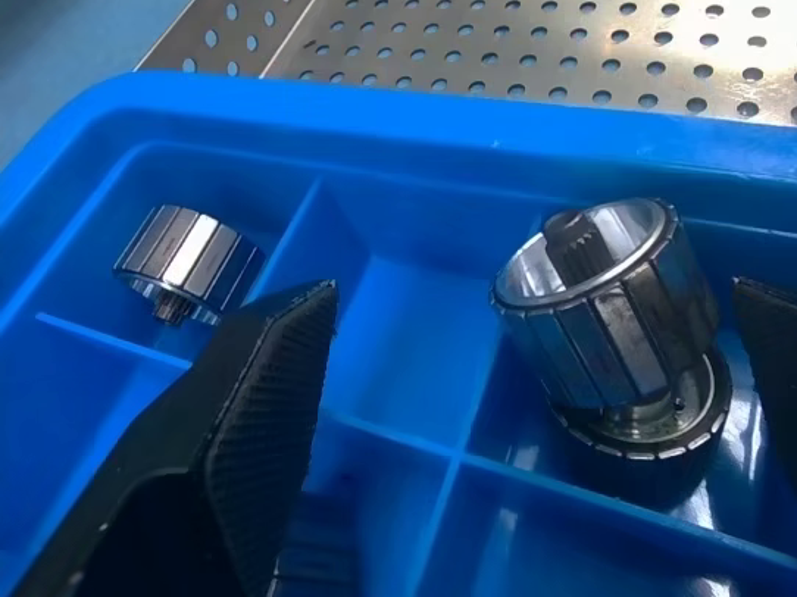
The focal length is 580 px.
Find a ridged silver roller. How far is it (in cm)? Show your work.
Pixel: (187, 262)
Edge pixels: (157, 318), (216, 219)
Span in pixels = √((216 - 157)² + (318 - 219)²) = 115 px
Physical span ≈ 3.0 cm
Distance from the camera = focal length · physical span / span in pixels = 580 · 3.0 / 115 = 15.1 cm
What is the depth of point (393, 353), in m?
0.146
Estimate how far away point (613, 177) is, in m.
0.108
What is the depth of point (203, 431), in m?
0.060
